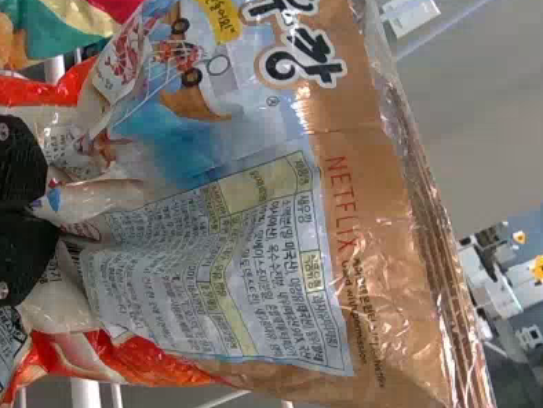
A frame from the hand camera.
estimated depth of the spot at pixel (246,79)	13.2 centimetres
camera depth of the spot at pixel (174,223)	14.0 centimetres
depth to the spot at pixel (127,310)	13.6 centimetres
